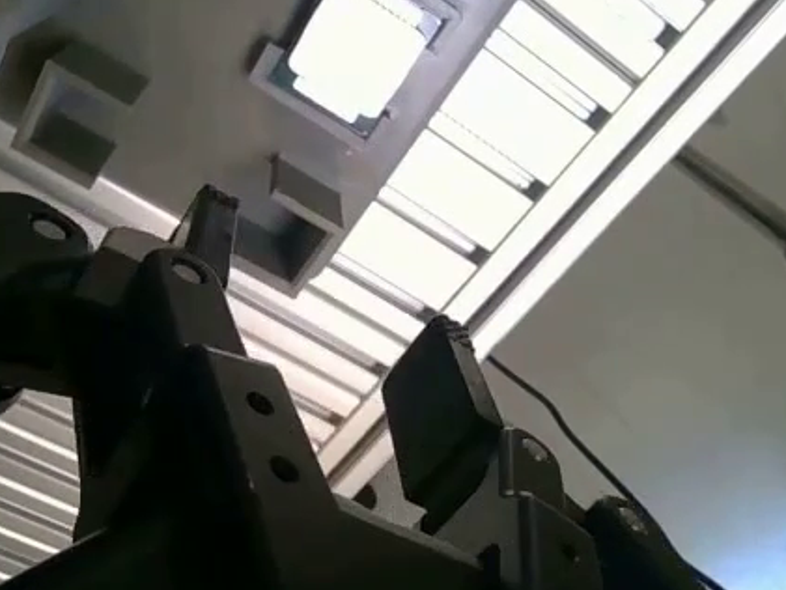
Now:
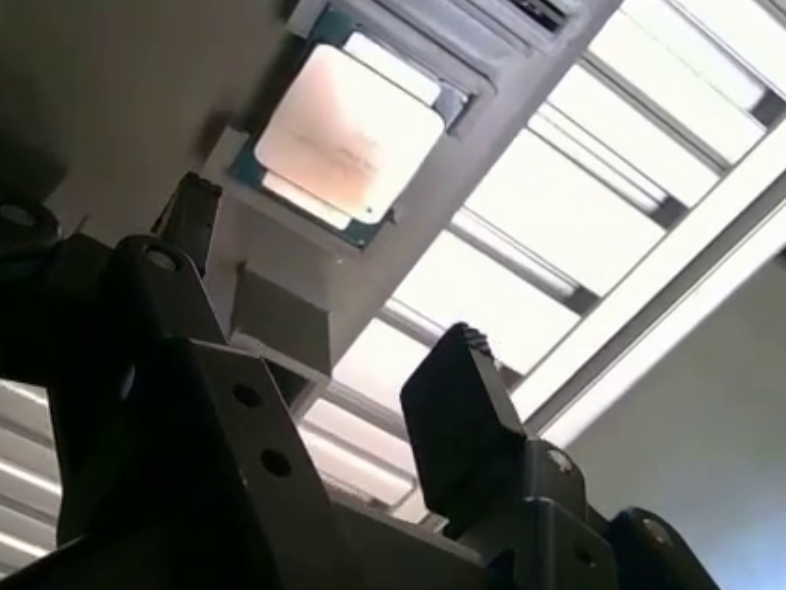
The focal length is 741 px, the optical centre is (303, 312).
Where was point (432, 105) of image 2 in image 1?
[416, 26]
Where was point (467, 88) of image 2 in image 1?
[441, 14]
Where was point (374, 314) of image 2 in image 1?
[373, 197]
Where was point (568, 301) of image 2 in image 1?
[524, 191]
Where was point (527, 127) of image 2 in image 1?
[485, 47]
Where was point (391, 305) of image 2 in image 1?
[386, 190]
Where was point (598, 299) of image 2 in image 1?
[545, 187]
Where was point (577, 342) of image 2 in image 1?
[531, 224]
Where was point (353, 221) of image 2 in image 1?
[360, 116]
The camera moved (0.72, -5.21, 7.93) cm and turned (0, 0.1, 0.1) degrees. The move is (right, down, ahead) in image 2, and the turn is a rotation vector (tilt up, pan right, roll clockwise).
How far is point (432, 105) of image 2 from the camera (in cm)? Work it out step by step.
Match in image 1: (416, 26)
Lens distortion: small
Without the rotation = (416, 26) rotated by (0, -0.1, -0.1) degrees = (414, 26)
Parallax in y = 26 - 105 = -79 px
Pixels from centre = 26 - 312 = -286 px
Depth = (focal length · move down - pixels from centre · move ahead) / parallax = (741 · (-5.21) - (-286) · 7.93) / (-79) = (-3860.61 - (-2267.98)) / (-79) = -1592.63 / (-79) = 20.2 cm
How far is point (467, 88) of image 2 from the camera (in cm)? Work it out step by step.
Match in image 1: (441, 14)
Lens distortion: small
Without the rotation = (441, 14) rotated by (0, -0.1, -0.1) degrees = (439, 14)
Parallax in y = 14 - 88 = -74 px
Pixels from centre = 14 - 312 = -298 px
Depth = (focal length · move down - pixels from centre · move ahead) / parallax = (741 · (-5.21) - (-298) · 7.93) / (-74) = (-3860.61 - (-2363.14)) / (-74) = -1497.47 / (-74) = 20.2 cm
